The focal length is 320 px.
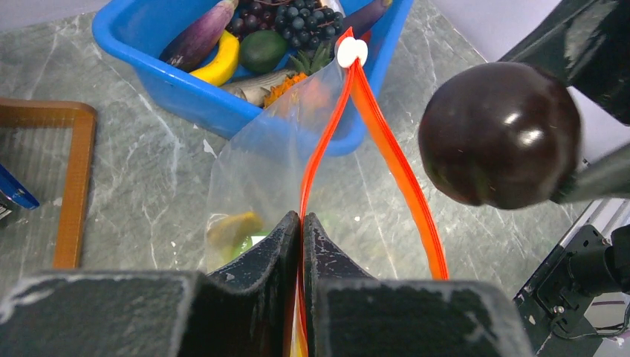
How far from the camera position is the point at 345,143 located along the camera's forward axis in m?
0.342

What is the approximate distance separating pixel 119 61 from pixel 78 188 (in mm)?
210

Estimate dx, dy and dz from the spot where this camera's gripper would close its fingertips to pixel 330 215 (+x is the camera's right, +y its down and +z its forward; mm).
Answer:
(28, 30, 293)

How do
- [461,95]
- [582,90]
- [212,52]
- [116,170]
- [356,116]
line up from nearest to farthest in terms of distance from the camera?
[461,95] < [582,90] < [356,116] < [116,170] < [212,52]

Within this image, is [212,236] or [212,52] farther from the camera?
[212,52]

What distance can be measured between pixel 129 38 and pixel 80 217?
20.9cm

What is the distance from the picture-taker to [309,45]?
490mm

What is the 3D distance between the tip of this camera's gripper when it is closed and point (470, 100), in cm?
8.6

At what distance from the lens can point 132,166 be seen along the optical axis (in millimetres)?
401

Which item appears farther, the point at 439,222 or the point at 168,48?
the point at 439,222

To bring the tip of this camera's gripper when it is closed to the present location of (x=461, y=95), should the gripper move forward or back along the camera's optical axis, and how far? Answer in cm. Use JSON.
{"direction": "back", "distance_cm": 2.6}

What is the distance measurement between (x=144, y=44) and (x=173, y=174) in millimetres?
163

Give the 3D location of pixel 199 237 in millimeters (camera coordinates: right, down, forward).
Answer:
(-138, 69, 386)

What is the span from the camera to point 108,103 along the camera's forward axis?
1.403 ft

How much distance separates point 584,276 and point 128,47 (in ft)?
2.183

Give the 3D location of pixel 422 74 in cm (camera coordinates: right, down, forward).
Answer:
(20.7, -20.4, 61.1)

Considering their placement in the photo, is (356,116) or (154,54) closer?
(356,116)

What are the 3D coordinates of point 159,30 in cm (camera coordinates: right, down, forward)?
(-19.9, -19.3, 40.9)

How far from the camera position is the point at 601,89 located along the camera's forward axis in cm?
17.0

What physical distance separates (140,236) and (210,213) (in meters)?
0.082

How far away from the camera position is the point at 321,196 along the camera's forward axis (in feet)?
1.476

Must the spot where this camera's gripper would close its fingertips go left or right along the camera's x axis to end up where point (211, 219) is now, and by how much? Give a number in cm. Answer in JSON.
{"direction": "left", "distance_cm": 12.1}

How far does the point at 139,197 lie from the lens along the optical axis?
38.8 centimetres

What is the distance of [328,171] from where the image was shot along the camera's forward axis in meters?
0.470

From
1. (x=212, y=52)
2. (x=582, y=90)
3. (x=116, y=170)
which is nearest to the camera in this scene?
(x=582, y=90)

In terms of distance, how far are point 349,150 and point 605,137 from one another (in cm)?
62.1

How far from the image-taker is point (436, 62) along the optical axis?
0.636m
